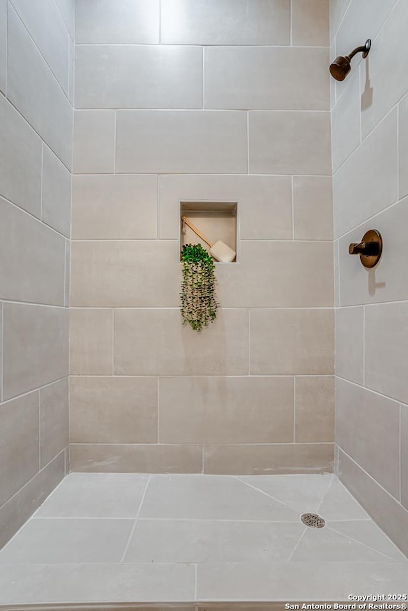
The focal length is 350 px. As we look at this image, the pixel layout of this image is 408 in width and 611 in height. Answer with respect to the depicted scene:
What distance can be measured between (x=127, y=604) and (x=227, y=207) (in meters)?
1.39

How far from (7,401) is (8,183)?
25.5 inches

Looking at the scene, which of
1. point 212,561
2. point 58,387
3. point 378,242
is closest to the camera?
point 212,561

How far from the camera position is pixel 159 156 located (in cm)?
152

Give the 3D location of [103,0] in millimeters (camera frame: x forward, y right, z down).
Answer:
(1521, -437, -1326)

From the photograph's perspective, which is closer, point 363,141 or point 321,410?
point 363,141

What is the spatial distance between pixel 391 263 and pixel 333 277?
445 mm

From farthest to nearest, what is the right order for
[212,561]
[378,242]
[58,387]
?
1. [58,387]
2. [378,242]
3. [212,561]

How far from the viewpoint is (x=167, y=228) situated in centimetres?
151

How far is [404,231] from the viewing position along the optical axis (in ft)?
3.29

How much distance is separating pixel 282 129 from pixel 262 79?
24 centimetres

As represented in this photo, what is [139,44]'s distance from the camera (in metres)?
1.52

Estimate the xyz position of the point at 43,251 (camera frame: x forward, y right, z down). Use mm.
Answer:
(1269, -581, -198)

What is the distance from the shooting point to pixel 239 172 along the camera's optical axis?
1.52 m

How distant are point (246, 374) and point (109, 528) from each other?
0.74 m

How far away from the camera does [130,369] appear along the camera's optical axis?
58.9 inches

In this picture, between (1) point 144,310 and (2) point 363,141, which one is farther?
(1) point 144,310

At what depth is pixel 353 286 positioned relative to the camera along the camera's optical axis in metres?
1.33

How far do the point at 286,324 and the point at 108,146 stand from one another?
3.58ft

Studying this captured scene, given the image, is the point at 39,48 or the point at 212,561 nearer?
the point at 212,561

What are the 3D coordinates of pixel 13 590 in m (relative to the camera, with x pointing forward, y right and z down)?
(0.85, -0.46, 0.69)

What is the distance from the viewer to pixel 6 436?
1020 millimetres

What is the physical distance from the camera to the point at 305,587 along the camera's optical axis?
2.80ft
